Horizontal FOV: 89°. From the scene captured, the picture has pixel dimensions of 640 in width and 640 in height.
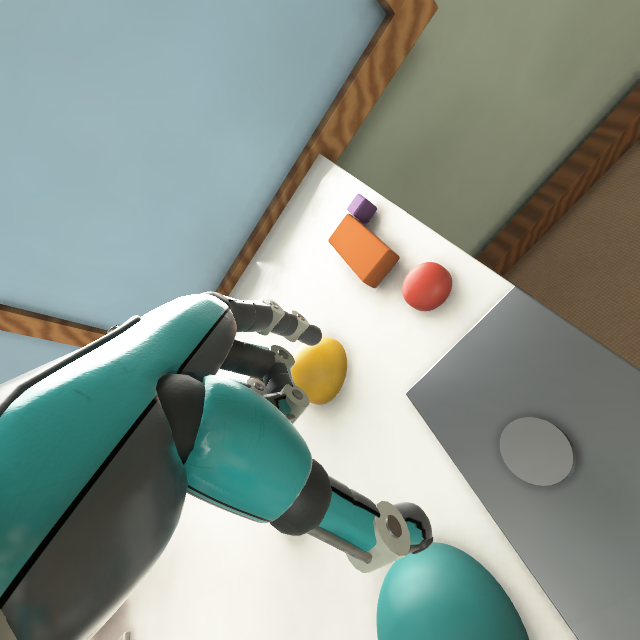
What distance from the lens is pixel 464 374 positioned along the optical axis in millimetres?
284

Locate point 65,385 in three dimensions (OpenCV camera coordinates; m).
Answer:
(-0.036, 0.009, 0.045)

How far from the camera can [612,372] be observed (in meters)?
0.212

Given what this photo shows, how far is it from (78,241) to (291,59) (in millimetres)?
501

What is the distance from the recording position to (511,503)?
0.231m

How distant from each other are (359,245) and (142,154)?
426 millimetres

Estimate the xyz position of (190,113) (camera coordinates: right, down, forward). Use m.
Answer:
(-0.218, -0.347, 0.545)

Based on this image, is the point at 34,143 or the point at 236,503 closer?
the point at 236,503

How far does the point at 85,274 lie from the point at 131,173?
227mm

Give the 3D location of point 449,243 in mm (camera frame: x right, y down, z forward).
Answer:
(138, -81, 344)

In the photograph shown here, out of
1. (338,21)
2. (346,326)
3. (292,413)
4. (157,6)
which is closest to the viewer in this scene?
(292,413)

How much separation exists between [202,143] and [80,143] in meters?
0.186

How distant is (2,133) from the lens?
481mm

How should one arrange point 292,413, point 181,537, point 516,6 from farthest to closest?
point 516,6 > point 181,537 > point 292,413

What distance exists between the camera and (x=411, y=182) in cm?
85.5

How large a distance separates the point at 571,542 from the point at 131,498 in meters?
0.269

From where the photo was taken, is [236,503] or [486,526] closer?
[236,503]

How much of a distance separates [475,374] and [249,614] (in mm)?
401

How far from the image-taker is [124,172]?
1.845 feet

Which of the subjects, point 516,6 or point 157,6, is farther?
point 516,6

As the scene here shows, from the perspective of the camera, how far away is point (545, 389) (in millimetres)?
237

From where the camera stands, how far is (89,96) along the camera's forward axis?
0.489 m

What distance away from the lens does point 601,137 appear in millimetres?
896
